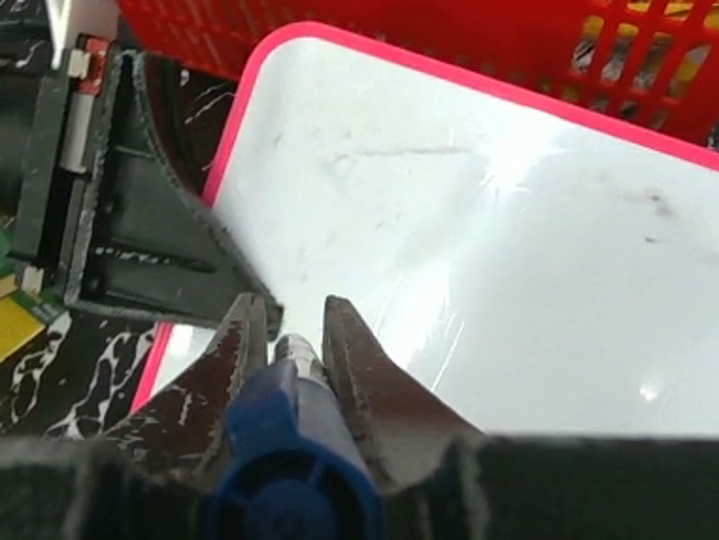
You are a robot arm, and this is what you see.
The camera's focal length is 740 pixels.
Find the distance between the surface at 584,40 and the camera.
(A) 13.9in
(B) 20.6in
(A) 13.9in
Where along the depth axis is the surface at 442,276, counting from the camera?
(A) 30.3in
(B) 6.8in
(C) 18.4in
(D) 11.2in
(D) 11.2in
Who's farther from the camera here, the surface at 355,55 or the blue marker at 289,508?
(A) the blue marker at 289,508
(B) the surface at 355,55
(B) the surface at 355,55
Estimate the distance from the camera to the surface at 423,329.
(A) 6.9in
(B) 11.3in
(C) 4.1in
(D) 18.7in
(B) 11.3in
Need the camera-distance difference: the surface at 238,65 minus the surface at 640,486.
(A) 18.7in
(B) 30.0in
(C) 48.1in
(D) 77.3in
(A) 18.7in
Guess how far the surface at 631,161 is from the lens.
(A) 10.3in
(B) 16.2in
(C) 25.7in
(A) 10.3in
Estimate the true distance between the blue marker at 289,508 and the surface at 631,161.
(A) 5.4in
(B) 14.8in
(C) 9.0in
(C) 9.0in
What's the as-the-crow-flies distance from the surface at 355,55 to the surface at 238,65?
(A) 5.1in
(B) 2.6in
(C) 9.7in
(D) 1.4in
(C) 9.7in
